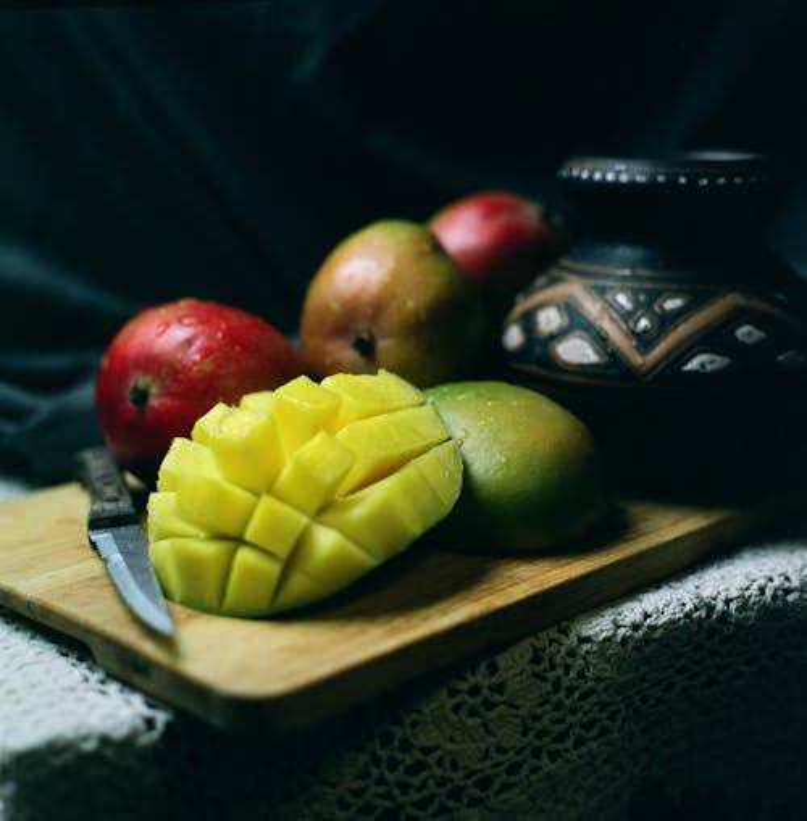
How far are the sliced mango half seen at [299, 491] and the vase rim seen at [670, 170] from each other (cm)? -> 22.5 cm
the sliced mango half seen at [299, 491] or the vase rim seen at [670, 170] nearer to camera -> The sliced mango half
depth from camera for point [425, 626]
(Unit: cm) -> 60.3 cm
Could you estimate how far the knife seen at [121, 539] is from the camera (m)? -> 0.654 m
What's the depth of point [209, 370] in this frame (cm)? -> 71.2 cm
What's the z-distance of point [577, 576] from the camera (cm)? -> 64.3 cm
